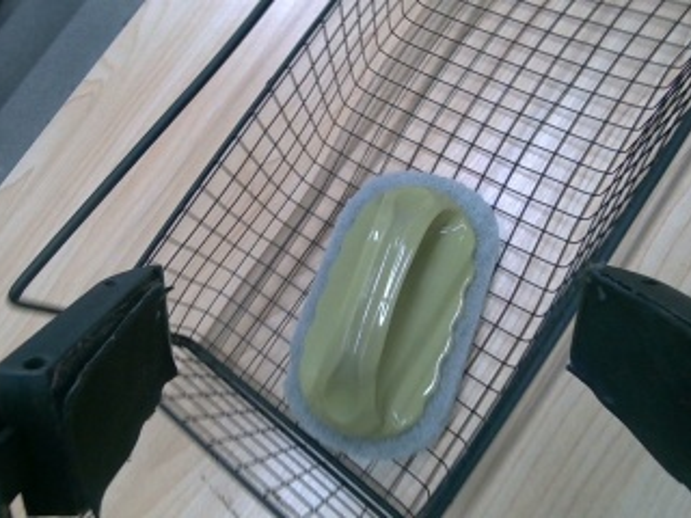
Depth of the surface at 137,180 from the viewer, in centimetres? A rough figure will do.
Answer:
The z-distance from the camera to the surface at 137,180 is 31 cm.
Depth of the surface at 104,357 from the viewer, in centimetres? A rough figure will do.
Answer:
The z-distance from the camera to the surface at 104,357 is 7 cm.
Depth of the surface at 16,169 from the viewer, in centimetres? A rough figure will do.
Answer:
The z-distance from the camera to the surface at 16,169 is 34 cm.
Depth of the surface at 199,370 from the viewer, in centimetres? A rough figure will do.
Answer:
The z-distance from the camera to the surface at 199,370 is 25 cm.
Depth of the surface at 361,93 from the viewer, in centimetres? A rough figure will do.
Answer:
The z-distance from the camera to the surface at 361,93 is 28 cm.
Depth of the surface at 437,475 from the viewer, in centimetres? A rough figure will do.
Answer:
The z-distance from the camera to the surface at 437,475 is 21 cm.
